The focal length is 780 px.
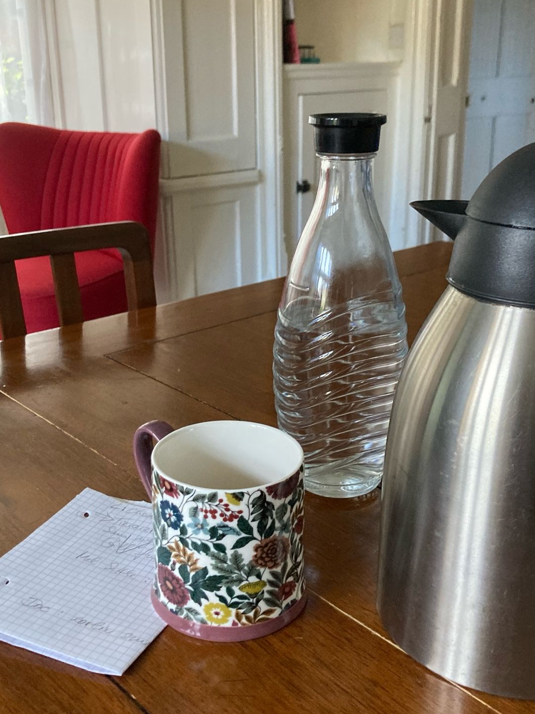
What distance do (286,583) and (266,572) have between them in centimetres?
2

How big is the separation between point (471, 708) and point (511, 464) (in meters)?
0.14

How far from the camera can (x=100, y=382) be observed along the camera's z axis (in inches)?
33.6

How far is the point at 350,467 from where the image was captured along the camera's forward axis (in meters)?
0.64

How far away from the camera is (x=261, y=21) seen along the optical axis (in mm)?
2785

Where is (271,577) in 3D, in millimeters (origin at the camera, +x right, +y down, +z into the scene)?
(2, 128, 448)

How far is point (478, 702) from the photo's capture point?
41 centimetres

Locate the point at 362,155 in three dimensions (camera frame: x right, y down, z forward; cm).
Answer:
(7, -14, 57)

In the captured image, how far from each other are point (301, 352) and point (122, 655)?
0.98ft

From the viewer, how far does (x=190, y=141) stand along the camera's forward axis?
2.72 meters

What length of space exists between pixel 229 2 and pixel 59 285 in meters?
1.93

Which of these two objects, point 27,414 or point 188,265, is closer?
point 27,414

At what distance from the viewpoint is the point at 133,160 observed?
2.35 meters

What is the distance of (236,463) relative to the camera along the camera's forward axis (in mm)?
513

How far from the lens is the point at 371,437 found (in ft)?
2.12

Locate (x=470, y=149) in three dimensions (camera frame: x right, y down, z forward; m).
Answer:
(1.11, -1.13, 4.31)

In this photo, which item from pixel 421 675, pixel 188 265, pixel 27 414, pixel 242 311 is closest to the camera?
pixel 421 675

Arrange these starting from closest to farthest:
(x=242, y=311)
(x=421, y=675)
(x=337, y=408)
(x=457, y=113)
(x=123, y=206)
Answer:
(x=421, y=675), (x=337, y=408), (x=242, y=311), (x=123, y=206), (x=457, y=113)

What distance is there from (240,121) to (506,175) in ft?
8.50

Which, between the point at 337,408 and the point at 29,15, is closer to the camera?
the point at 337,408

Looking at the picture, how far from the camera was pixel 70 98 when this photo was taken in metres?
2.97

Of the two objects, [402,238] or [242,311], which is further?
[402,238]

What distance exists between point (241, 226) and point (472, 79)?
193cm
